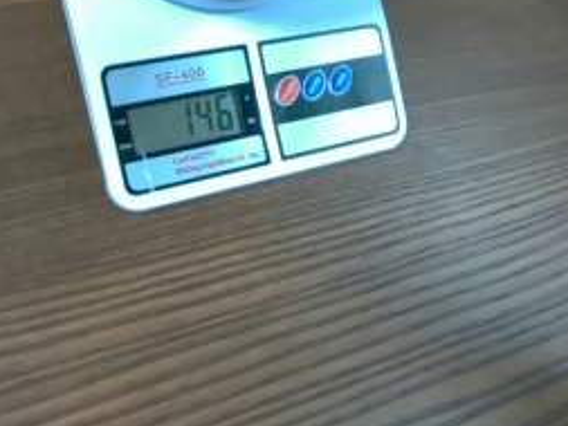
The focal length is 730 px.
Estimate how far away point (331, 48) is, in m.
0.348
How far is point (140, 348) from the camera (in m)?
0.309
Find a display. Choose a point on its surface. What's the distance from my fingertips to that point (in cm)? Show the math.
Where the fingertips would meet: pixel (276, 416), depth: about 9.5 cm
Display: pixel (198, 119), depth: about 31.8 cm
Ahead = object depth - fingertip depth = 31.8 - 9.5 = 22.3 cm
Right of the fingertips: about -3.6 cm
Down from the fingertips: about -5.1 cm
Total distance = sqrt(ahead^2 + right^2 + down^2) = sqrt(22.3^2 + (-3.6)^2 + (-5.1)^2) = 23.2 cm
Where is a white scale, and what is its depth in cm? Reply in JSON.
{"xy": [239, 81], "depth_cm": 32.7}
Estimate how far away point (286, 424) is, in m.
0.329
